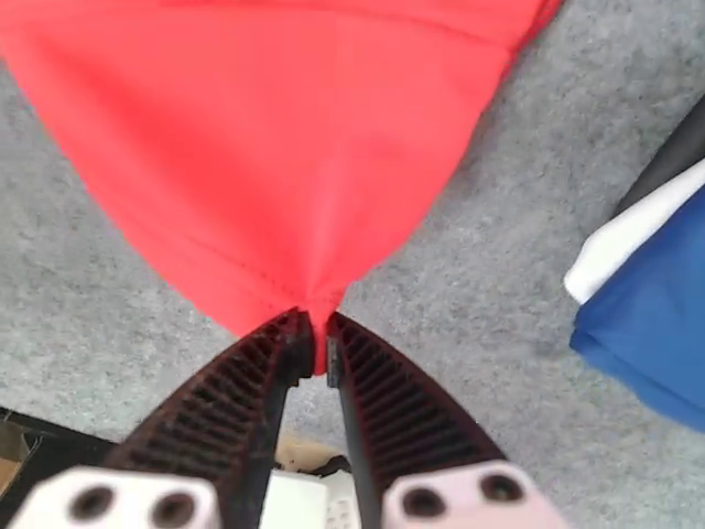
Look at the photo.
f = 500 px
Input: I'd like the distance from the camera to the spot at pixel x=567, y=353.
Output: 22.1 cm
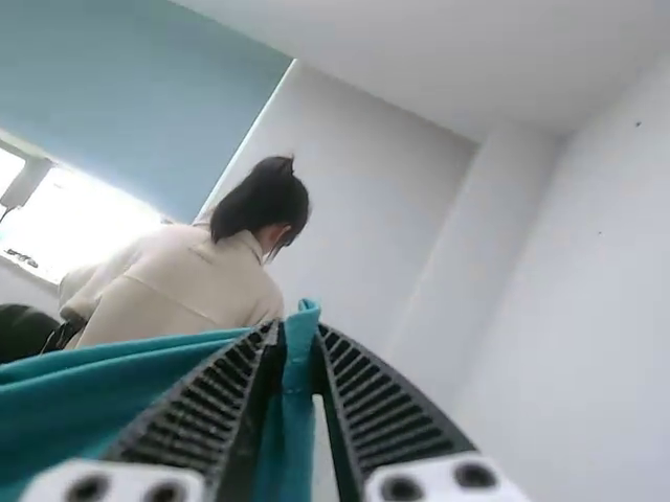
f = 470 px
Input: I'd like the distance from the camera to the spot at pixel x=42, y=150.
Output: 232.3 cm
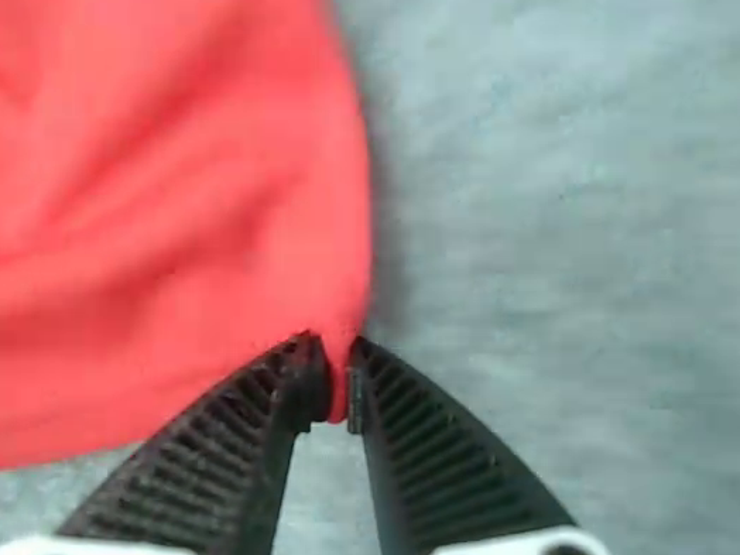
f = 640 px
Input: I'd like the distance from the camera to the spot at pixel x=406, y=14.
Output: 11.8 cm
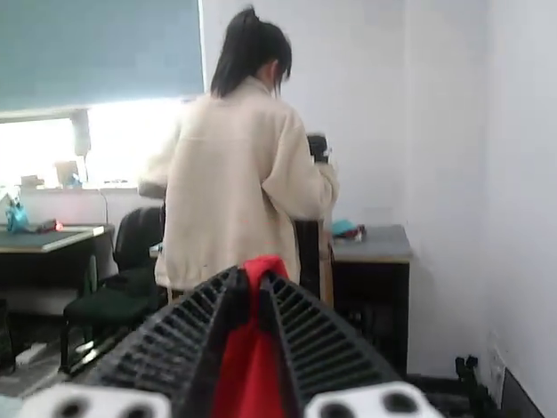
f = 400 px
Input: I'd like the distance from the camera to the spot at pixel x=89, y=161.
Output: 251.3 cm
